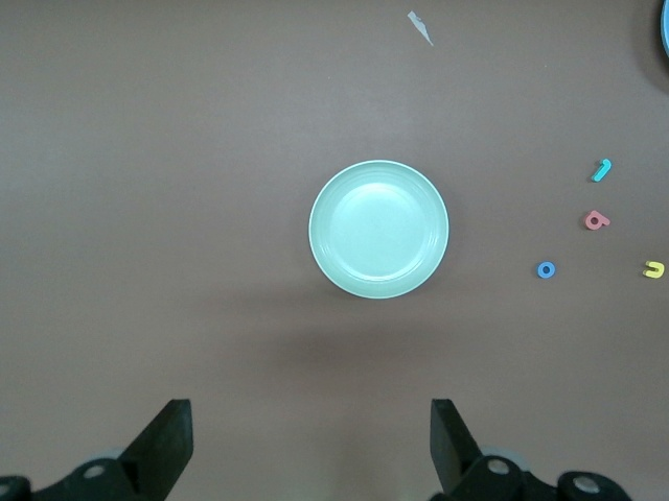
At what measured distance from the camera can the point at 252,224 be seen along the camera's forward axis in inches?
23.70

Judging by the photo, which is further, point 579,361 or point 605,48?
point 579,361

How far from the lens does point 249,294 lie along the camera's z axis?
0.62 meters

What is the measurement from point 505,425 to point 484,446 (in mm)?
48

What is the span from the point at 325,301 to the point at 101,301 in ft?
1.14

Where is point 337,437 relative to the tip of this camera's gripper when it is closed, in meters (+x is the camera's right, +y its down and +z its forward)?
(0.009, 0.232, 0.484)

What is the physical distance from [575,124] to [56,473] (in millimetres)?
977

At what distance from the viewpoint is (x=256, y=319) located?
623mm

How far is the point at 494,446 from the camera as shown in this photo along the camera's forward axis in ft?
2.11

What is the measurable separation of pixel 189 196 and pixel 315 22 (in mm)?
305

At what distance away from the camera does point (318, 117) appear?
577 mm

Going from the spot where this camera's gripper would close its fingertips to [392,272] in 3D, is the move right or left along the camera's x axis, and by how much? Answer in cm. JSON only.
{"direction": "right", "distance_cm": 9.1}

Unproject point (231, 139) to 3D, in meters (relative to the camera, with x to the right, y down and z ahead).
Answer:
(-0.154, -0.168, 0.584)

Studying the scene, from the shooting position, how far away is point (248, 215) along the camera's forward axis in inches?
23.63

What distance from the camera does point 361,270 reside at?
60.0 centimetres

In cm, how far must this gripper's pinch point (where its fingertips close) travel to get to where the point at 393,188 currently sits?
45.7

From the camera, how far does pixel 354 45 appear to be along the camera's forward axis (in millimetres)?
561

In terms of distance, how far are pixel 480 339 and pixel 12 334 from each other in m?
0.73

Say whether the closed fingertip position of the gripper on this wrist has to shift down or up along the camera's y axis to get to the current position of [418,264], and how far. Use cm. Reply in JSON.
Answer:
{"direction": "up", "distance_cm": 4.8}

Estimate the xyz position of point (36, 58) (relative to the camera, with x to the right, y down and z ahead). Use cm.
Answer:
(-43.1, -28.1, 57.4)

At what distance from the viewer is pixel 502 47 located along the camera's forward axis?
1.826 ft

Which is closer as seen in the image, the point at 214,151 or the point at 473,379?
the point at 214,151

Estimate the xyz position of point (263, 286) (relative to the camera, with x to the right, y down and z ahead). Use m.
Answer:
(-0.112, 0.048, 0.615)

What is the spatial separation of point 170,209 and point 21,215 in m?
0.23

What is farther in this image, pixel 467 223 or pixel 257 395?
pixel 257 395
